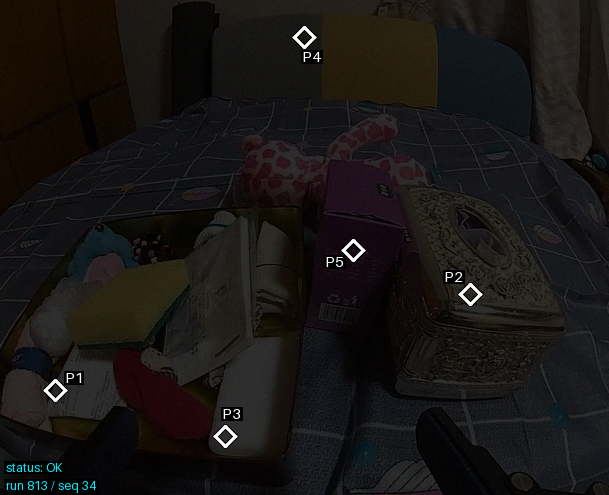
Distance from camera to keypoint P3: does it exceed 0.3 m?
No
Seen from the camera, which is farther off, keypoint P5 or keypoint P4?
Keypoint P4
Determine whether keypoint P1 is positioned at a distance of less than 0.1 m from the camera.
No
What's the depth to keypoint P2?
0.184 m
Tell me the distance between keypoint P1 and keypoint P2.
0.318 m
